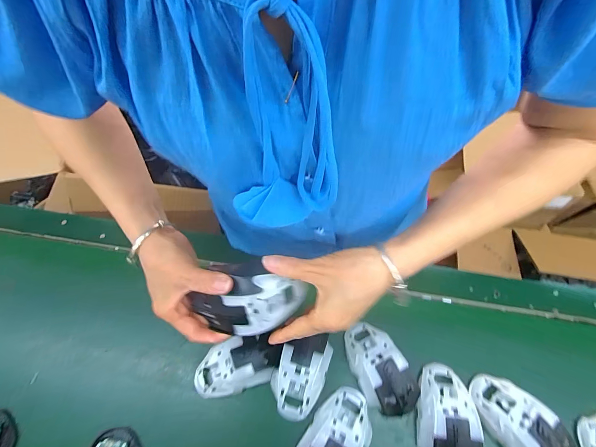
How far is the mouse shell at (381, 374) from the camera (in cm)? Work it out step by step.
Edges: (357, 323), (403, 414)
Physical span ≈ 13.2 cm
Span in pixels = √((403 - 357)² + (414 - 323)²) = 102 px
Focal length ≈ 300 px
Depth = focal length × physical span / span in pixels = 300 × 13.2 / 102 = 38.8 cm
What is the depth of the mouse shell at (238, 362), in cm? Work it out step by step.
Edges: (193, 380), (282, 347)
Physical span ≈ 12.4 cm
Span in pixels = √((282 - 193)² + (380 - 347)²) = 95 px
Depth = focal length × physical span / span in pixels = 300 × 12.4 / 95 = 39.2 cm
